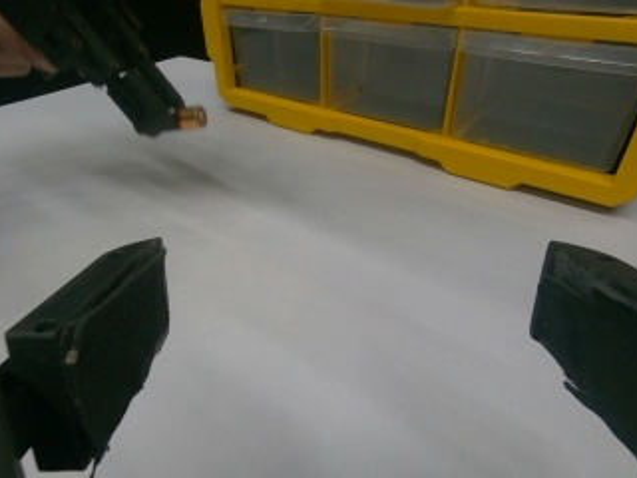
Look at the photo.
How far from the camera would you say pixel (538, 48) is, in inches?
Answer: about 10.9 inches
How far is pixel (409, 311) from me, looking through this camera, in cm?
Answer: about 23.3 centimetres
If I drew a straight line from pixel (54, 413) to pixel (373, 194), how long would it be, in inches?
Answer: about 11.2 inches
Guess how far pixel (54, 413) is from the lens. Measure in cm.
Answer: about 6.4 centimetres
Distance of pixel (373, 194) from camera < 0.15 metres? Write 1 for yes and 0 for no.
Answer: 0
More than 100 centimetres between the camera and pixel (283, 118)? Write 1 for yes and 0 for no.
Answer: 0
